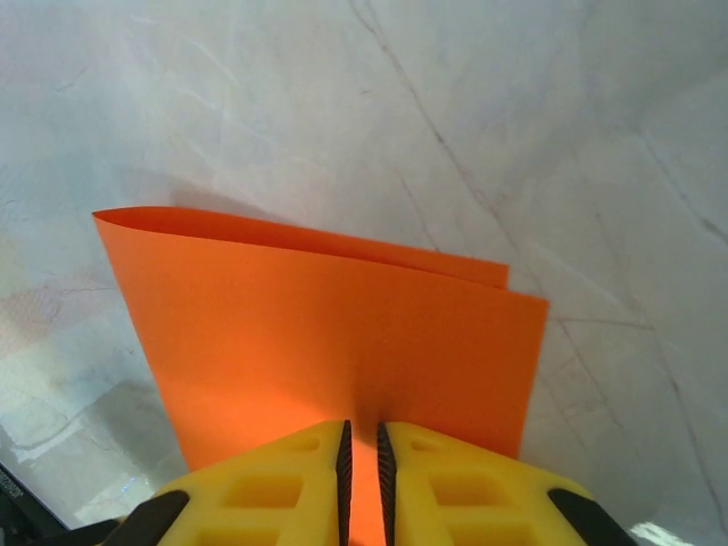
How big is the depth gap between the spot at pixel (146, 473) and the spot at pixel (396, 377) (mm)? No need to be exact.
Depth difference is 105 mm.
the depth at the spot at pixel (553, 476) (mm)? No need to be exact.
Estimated at 66 mm.
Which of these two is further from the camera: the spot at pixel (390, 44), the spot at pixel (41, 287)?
The farther one is the spot at pixel (41, 287).
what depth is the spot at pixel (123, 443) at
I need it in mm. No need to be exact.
About 186 mm.
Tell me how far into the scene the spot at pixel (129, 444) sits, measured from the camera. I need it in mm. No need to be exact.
Roughly 182 mm.
